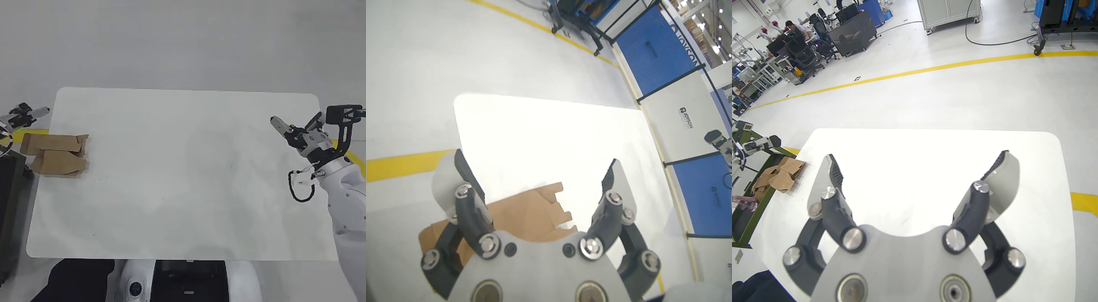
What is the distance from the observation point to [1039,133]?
0.334 m

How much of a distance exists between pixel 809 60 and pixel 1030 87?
436.2cm

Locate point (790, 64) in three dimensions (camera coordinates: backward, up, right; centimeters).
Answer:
(-314.0, 199.6, -290.9)

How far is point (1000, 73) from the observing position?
132.7 cm

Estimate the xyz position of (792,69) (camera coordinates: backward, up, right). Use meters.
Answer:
(-3.196, 1.890, -2.885)

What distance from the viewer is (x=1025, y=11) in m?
1.898

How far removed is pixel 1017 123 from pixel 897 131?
0.999 metres

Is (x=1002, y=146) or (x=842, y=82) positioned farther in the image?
(x=842, y=82)

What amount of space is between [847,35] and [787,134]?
2470 mm

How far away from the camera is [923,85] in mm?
1657

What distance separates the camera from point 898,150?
47.4 cm

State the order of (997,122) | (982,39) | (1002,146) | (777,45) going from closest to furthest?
(1002,146), (997,122), (982,39), (777,45)

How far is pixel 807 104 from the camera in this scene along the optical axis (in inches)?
100.17

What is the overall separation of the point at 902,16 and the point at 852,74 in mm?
2869

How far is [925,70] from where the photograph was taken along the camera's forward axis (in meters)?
1.840

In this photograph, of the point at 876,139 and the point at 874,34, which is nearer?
the point at 876,139

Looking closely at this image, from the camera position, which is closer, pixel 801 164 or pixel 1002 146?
pixel 1002 146

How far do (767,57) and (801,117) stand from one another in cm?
322.0

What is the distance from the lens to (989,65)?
1.453m

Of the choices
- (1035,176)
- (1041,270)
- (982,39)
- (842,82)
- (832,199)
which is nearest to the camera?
(832,199)

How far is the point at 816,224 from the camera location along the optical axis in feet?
0.248

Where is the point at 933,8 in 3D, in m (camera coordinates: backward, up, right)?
(-2.052, 2.206, 0.403)

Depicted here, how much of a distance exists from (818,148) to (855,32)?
340.9 centimetres
